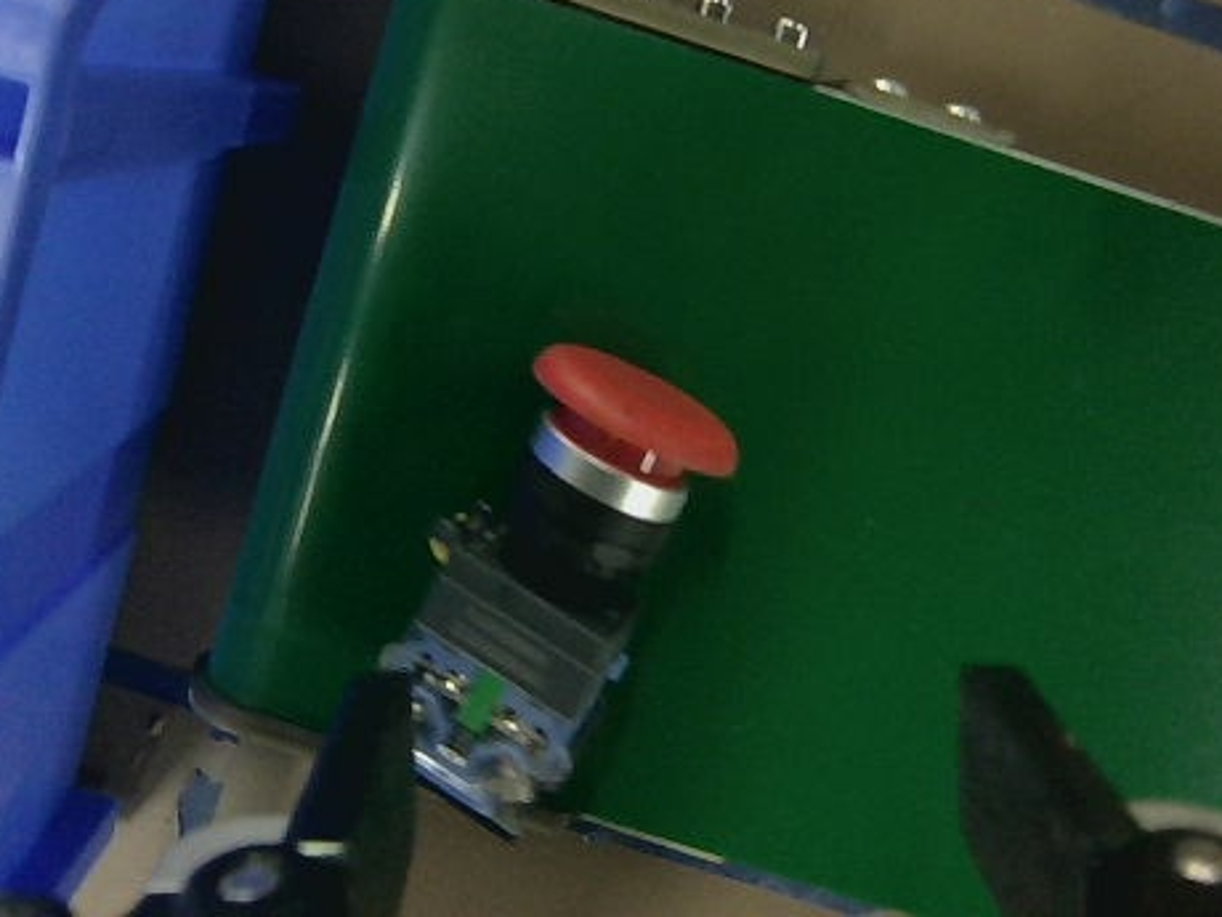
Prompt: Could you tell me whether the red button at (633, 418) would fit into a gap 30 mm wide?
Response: Yes.

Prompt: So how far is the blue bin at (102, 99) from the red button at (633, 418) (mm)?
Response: Approximately 107 mm.

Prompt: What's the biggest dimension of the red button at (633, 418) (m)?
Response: Approximately 0.043 m.

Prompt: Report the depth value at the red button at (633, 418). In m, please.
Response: Approximately 0.230 m.

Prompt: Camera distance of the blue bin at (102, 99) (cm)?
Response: Approximately 19.4 cm.

